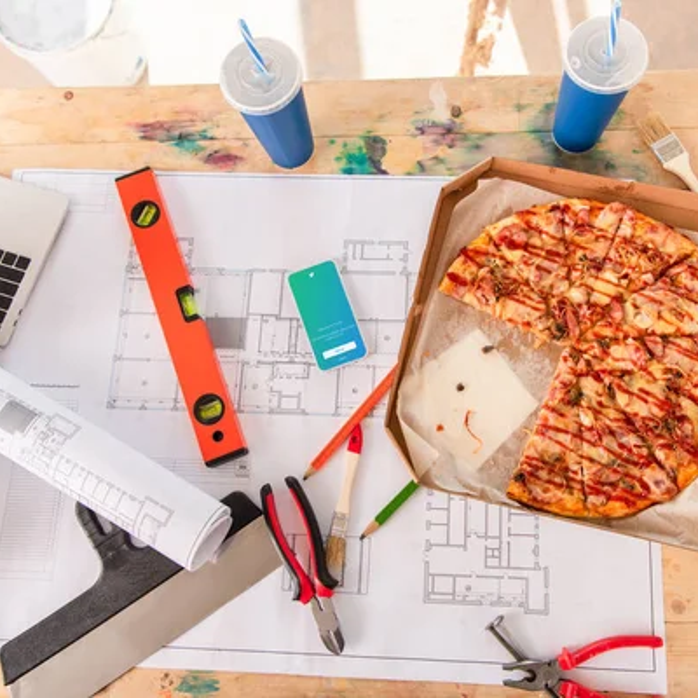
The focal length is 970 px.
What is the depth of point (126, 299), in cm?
119.8
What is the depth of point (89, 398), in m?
1.174
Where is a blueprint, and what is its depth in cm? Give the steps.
Location: (281, 428)
Opposite edges: (25, 313), (663, 663)
Span in pixels = √((663 - 25)² + (663 - 313)²) = 728 px
Real span ≈ 86.4 cm
Distance = focal length × real span / span in pixels = 970 × 86.4 / 728 = 115.1 cm
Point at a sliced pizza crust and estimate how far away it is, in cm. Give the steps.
Location: (615, 353)
Opposite edges: (555, 203), (667, 499)
Span in pixels = √((667 - 555)² + (499 - 203)²) = 316 px
Real span ≈ 37.5 cm
Distance = focal length × real span / span in pixels = 970 × 37.5 / 316 = 115.1 cm
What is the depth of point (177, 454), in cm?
115.5
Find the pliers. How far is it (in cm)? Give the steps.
Location: (299, 574)
Opposite edges: (285, 479), (337, 653)
Span in pixels = √((337 - 285)² + (653 - 479)²) = 182 px
Real span ≈ 20.4 cm
Distance = focal length × real span / span in pixels = 970 × 20.4 / 182 = 108.7 cm
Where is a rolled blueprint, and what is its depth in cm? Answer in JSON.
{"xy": [61, 451], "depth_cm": 104.6}
